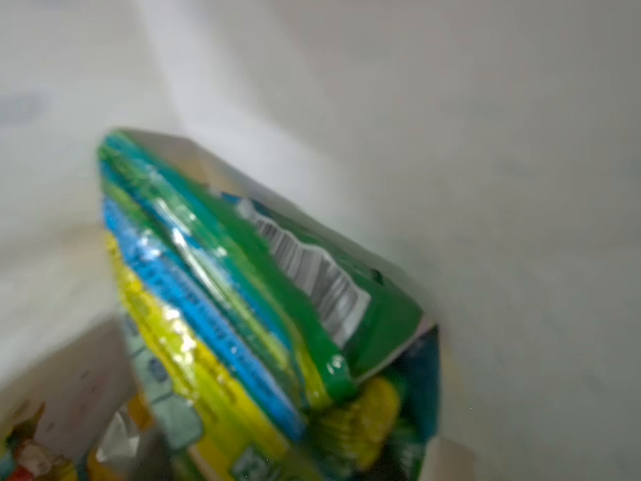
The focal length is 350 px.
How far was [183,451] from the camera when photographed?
7.0cm

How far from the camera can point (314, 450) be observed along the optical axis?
0.237ft

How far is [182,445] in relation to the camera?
0.07 meters

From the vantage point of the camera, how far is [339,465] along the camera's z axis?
0.07 m

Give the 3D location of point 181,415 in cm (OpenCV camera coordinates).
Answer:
(-3.0, 3.5, 7.2)

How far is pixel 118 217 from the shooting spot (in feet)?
0.27

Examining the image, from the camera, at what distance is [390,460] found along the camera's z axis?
72 millimetres

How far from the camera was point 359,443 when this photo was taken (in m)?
0.07

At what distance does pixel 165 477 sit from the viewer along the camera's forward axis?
0.215ft

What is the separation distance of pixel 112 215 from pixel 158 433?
0.164 feet

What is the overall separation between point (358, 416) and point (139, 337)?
52 mm

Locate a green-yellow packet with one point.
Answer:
[264, 298]

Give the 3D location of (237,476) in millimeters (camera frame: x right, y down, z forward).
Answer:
(-17, 45, 71)
